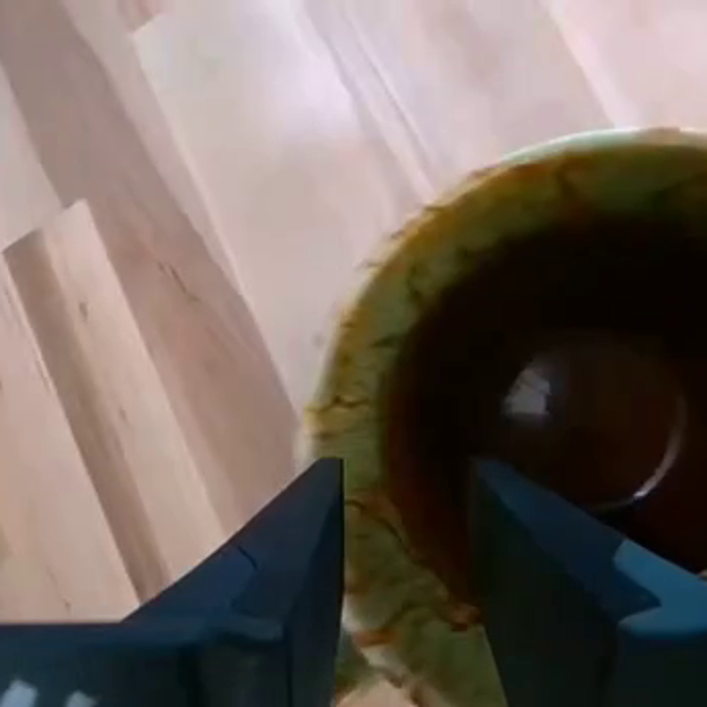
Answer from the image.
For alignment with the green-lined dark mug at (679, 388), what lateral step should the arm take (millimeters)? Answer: 80 millimeters right.
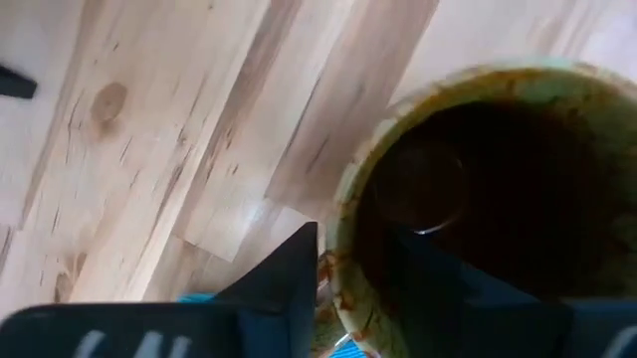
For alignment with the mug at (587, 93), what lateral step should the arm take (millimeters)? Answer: 60 millimeters right.
